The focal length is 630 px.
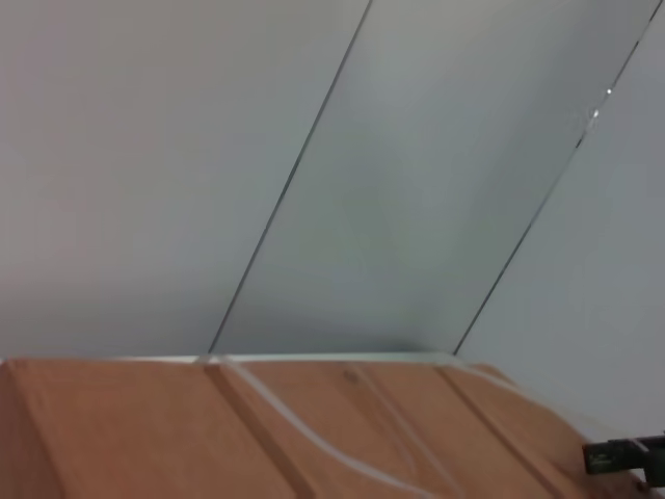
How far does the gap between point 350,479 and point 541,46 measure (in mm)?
649

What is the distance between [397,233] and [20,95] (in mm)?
461

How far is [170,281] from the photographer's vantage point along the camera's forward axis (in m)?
0.670

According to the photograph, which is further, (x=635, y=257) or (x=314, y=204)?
(x=635, y=257)

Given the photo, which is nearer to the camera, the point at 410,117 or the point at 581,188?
the point at 410,117

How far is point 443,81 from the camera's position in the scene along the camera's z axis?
28.84 inches

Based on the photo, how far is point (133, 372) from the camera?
11.26 inches

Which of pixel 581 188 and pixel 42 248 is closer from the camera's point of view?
pixel 42 248

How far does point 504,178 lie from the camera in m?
0.857

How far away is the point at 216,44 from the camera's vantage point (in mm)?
578

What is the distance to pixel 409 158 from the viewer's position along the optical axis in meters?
0.762

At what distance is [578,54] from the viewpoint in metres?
0.815

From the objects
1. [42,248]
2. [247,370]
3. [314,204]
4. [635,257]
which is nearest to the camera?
[247,370]

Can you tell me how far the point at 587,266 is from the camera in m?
0.862

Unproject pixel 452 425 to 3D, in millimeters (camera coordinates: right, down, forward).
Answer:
(80, 110, 403)

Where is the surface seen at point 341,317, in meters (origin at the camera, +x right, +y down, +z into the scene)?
(0.021, 0.086, 0.831)

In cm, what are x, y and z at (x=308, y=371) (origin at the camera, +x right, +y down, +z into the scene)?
(-1.0, 7.0, 37.0)

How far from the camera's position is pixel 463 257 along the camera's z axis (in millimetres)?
894

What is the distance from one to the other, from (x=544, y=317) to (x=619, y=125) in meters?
0.277

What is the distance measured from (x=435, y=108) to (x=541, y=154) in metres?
0.209

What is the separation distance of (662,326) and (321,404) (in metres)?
0.609

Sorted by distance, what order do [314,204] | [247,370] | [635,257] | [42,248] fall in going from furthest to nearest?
[635,257]
[314,204]
[42,248]
[247,370]

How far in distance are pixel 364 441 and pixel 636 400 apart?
0.598 meters
